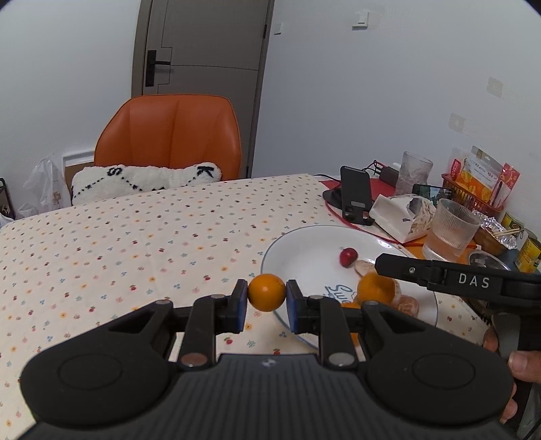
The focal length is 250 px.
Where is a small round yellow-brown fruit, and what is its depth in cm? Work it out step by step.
Position in the image: (265, 289)
Endpoints: (266, 273), (266, 311)
Apparent size = 311 - 273 = 38 px
Physical size ≈ 2.2 cm
Distance = focal length · physical size / apparent size = 250 · 2.2 / 38 = 14.5 cm
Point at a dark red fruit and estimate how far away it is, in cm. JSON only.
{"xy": [348, 256], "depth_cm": 30.9}
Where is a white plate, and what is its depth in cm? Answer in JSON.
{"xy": [305, 254], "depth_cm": 30.8}
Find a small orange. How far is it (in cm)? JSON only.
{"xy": [372, 287], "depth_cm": 21.7}
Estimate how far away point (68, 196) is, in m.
1.147
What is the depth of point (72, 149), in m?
1.156
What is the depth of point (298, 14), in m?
1.087
